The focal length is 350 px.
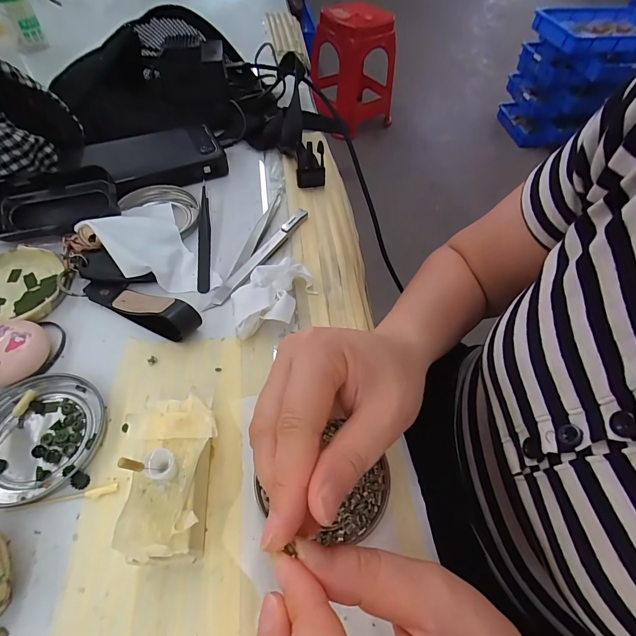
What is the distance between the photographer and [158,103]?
43.7 centimetres

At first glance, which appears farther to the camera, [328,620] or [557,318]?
[557,318]

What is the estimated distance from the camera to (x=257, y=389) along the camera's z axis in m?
0.25

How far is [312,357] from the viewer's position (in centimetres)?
15.9

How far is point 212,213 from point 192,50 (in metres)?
0.21

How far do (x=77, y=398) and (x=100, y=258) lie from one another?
11.3 centimetres

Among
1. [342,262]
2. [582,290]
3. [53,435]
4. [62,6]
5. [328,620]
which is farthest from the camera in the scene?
[62,6]

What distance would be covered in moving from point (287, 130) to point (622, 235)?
347 millimetres

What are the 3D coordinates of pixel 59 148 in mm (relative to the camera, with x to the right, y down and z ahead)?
(-266, -174, 363)

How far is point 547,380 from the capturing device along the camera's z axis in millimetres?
214

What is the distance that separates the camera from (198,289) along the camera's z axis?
0.977 feet

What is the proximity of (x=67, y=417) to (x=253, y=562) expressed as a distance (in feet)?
0.49

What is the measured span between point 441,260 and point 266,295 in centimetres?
18.5

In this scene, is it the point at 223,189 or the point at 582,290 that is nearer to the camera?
the point at 582,290

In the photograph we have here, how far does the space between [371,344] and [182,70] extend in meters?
0.43

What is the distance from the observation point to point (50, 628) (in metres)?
0.17

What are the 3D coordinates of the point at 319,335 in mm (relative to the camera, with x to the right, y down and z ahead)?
(1, 8, 167)

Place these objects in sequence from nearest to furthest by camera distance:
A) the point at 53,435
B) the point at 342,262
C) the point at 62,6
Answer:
1. the point at 53,435
2. the point at 342,262
3. the point at 62,6

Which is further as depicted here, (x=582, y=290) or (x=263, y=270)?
(x=263, y=270)

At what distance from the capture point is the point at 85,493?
20.8cm

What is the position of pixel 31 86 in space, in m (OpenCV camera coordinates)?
(-0.275, -0.223, 0.340)

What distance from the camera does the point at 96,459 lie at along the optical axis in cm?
22.0

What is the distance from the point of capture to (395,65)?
1.99 meters
